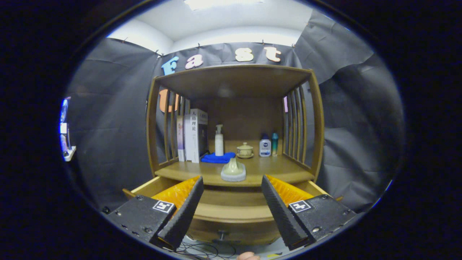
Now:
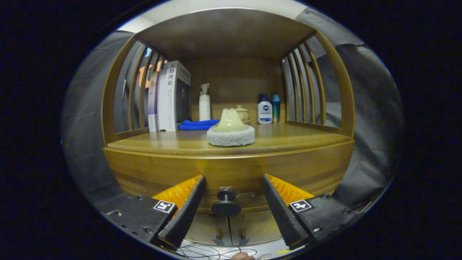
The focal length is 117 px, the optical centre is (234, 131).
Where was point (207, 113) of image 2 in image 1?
[221, 149]
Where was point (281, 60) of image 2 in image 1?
[282, 98]
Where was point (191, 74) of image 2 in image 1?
[207, 113]
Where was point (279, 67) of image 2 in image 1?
[280, 105]
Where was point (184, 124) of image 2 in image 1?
[205, 158]
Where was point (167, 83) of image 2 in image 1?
[191, 128]
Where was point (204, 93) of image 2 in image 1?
[218, 132]
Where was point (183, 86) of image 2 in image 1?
[202, 128]
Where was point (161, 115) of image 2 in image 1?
[188, 151]
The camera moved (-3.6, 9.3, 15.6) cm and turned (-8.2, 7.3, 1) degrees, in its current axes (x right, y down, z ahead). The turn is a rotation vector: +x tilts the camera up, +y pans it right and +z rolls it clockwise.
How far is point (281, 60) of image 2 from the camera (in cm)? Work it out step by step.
In image 1: (282, 98)
Lens distortion: too large to triangulate
Depth ~ 40.0 cm
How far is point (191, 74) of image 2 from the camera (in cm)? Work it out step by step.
In image 1: (207, 113)
Lens distortion: too large to triangulate
Depth ~ 42.9 cm
